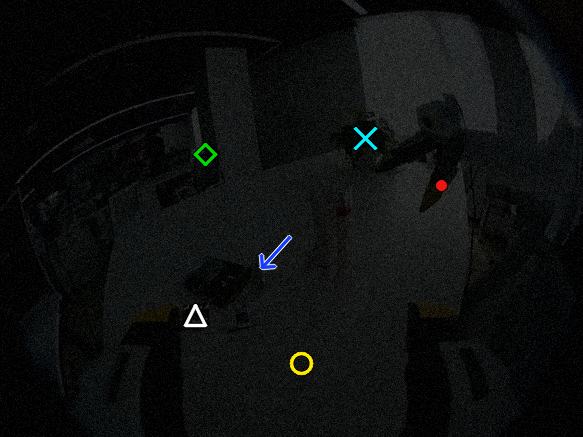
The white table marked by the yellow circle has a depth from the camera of 213 mm.
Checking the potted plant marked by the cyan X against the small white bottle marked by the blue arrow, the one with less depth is the small white bottle.
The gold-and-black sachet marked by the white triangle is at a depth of 294 mm.
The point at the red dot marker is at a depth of 224 mm.
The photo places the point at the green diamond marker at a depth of 2017 mm.
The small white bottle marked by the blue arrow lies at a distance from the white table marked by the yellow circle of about 205 mm.
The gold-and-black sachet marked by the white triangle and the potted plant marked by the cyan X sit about 1052 mm from each other.
